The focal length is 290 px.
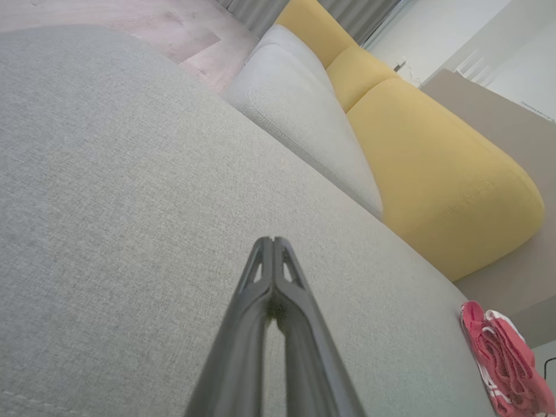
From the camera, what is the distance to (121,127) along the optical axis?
261mm

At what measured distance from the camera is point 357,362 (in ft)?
0.931

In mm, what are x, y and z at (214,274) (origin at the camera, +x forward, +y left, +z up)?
(231, 52, -54)

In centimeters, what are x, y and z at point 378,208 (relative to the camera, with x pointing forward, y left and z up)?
(86.9, -30.4, -0.1)

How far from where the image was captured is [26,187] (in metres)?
0.176

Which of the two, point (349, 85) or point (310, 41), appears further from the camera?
point (310, 41)

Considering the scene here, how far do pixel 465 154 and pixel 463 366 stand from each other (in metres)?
0.608

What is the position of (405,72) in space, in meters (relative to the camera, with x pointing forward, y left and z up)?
(2.043, -0.925, 0.995)

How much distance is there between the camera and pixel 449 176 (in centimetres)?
80.8

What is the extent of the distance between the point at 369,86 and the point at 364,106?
0.216 metres

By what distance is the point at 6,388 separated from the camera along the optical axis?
13.0 centimetres

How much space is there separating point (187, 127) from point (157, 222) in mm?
154

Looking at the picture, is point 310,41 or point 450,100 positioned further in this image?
point 310,41

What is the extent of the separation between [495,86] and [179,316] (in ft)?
7.135

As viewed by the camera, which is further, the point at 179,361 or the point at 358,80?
the point at 358,80

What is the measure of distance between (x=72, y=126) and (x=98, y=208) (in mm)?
84

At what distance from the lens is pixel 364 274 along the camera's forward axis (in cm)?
38.5

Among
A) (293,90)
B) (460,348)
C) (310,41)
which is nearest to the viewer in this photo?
(460,348)

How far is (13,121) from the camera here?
195mm

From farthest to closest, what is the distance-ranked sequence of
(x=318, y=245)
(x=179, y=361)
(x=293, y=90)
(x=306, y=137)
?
(x=293, y=90)
(x=306, y=137)
(x=318, y=245)
(x=179, y=361)

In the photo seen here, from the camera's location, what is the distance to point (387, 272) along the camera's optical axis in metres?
0.442

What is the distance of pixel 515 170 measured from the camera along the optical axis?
0.735m

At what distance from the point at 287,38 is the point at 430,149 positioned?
4.843 feet
